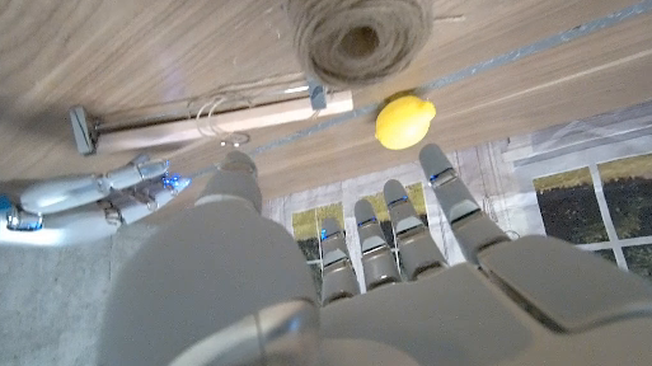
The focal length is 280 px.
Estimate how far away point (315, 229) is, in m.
0.716
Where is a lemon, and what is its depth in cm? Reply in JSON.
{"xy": [406, 116], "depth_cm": 35.5}
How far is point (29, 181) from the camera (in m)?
0.509
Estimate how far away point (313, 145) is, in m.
0.488
